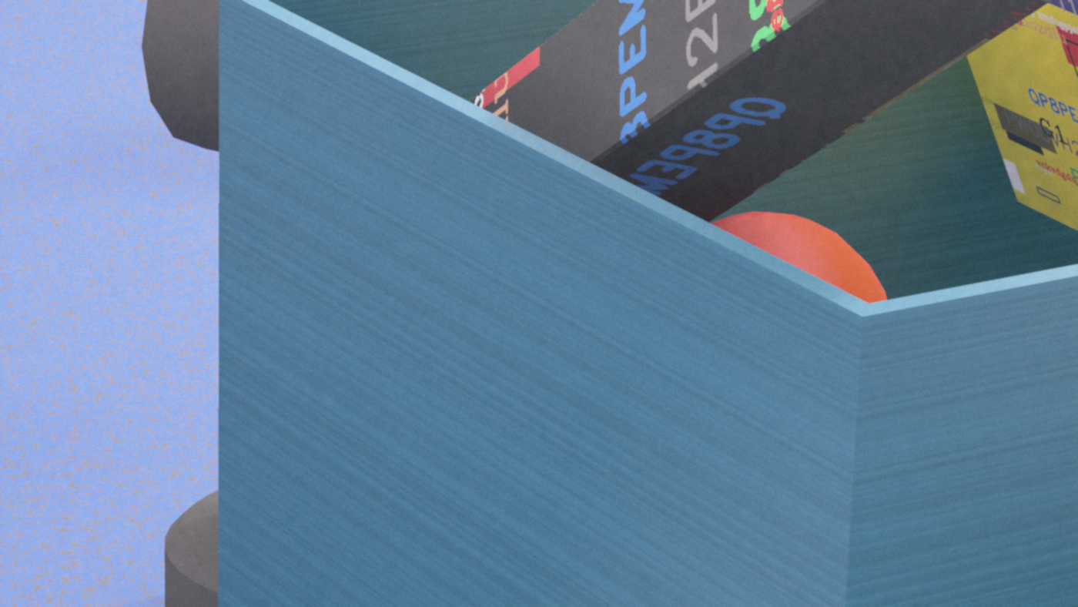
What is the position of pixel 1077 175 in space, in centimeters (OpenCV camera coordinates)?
(13.9, -3.3, 103.6)

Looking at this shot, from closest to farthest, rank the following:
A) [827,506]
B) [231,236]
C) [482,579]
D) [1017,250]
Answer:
[827,506]
[482,579]
[231,236]
[1017,250]

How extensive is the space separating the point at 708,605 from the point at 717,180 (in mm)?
128

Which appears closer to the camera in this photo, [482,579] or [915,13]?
[915,13]

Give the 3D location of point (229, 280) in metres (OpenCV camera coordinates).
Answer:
(-0.075, -0.006, 0.976)

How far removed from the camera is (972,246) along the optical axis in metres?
1.100

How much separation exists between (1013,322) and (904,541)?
0.047m

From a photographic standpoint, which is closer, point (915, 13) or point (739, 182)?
point (915, 13)

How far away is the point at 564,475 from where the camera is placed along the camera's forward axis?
852 mm

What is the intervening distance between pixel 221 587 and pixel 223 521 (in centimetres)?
1.8

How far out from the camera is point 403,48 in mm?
982

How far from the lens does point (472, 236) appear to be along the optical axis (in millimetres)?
870

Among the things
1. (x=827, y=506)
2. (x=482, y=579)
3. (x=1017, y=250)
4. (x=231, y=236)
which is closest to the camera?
(x=827, y=506)

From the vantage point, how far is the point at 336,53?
35.85 inches

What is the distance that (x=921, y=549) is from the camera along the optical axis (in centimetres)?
77.5

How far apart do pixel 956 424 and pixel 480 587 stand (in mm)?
158

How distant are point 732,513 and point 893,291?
301 mm

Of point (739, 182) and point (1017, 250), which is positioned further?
point (1017, 250)

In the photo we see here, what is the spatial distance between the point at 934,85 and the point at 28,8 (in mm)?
759

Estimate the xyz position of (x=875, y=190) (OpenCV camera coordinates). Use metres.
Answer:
(0.090, -0.030, 1.076)

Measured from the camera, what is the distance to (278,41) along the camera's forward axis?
93.4 centimetres

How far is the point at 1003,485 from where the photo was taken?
781 millimetres

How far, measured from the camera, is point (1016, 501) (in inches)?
30.88
